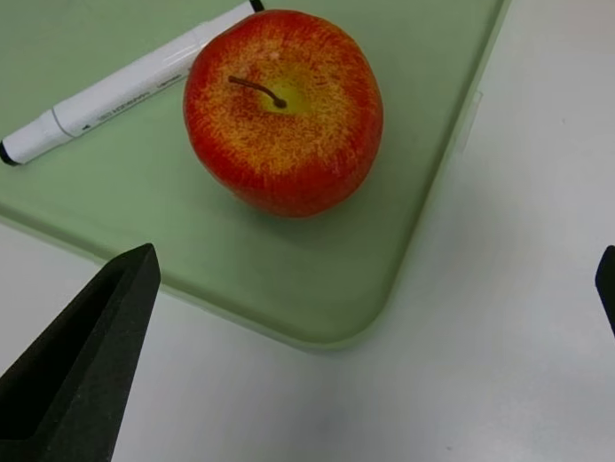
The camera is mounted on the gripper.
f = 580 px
Which of the apple and the white marker is at the greater distance from the camera?
The white marker.
I'd like to know the width of the apple.
Approx. 7.2 cm.
